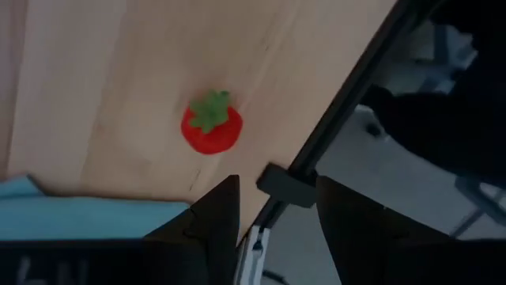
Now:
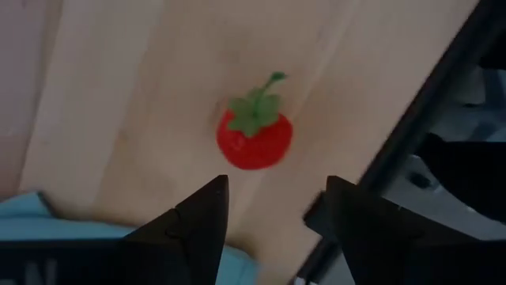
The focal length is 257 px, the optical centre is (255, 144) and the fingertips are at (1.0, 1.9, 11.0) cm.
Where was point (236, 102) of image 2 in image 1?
[195, 104]
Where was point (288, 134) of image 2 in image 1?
[237, 127]
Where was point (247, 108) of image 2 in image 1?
[205, 108]
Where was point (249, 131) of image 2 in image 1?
[206, 128]
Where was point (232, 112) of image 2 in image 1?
[192, 111]
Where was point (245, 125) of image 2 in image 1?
[203, 123]
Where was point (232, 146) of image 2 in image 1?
[194, 138]
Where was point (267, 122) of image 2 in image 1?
[220, 122]
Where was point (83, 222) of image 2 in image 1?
[75, 198]
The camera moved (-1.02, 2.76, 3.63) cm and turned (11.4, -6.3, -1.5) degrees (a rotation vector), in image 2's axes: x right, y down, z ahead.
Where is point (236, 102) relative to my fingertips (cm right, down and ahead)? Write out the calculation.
In image 1: (195, 104)
Lens distortion: small
With the camera's turn undone = (195, 104) rotated by (-11.4, 6.3, 1.5) degrees = (225, 155)
Disparity in y = 155 - 102 = 53 px
Pixels from centre = 155 - 144 = 11 px
Depth = (focal length * move down - pixels from centre * move ahead) / disparity = (257 * 2.76 - 11 * 3.63) / 53 = (709.32 - 39.93) / 53 = 669.39 / 53 = 12.6 cm
Right of the camera = (x - centre x) * depth / focal length = (236 - 255) * 12.6 / 257 = -0.9 cm
Down from the camera = (y - centre y) * depth / focal length = (102 - 144) * 12.6 / 257 = -2.1 cm
Offset = (right, down, depth) - fingertips = (-0.9, -2.1, 12.6) - (1.0, 1.9, 11.0) = (-1.9, -4.0, 1.6) cm
Between the fingers? no
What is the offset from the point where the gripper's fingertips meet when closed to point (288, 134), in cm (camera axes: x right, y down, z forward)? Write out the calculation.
In image 1: (237, 127)
Lens distortion: small
With the camera's turn undone = (237, 127) rotated by (-11.4, 6.3, 1.5) degrees = (265, 178)
Disparity in y = 178 - 134 = 44 px
Pixels from centre = 178 - 144 = 34 px
Depth = (focal length * move down - pixels from centre * move ahead) / disparity = (257 * 2.76 - 34 * 3.63) / 44 = (709.32 - 123.42) / 44 = 585.9 / 44 = 13.3 cm
Right of the camera = (x - centre x) * depth / focal length = (288 - 255) * 13.3 / 257 = 1.7 cm
Down from the camera = (y - centre y) * depth / focal length = (134 - 144) * 13.3 / 257 = -0.5 cm
Offset = (right, down, depth) - fingertips = (1.7, -0.5, 13.3) - (1.0, 1.9, 11.0) = (0.7, -2.4, 2.3) cm
Between the fingers? no
